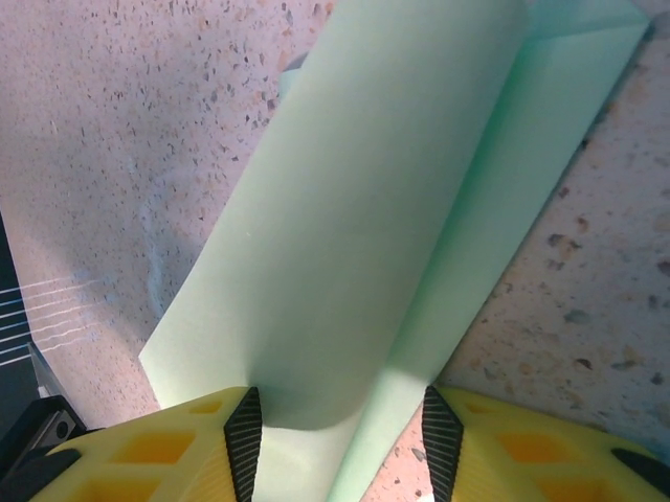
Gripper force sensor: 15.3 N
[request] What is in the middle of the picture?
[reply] It is a folded pale green sheet that looks like paper or thin card.
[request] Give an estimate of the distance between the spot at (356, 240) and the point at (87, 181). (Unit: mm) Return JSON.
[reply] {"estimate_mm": 220}
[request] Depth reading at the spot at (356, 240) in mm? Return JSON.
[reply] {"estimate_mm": 85}
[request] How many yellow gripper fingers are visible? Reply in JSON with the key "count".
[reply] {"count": 2}
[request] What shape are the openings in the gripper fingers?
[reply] They are roughly four-sided, with slanted edges.
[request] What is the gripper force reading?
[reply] 15.3 N
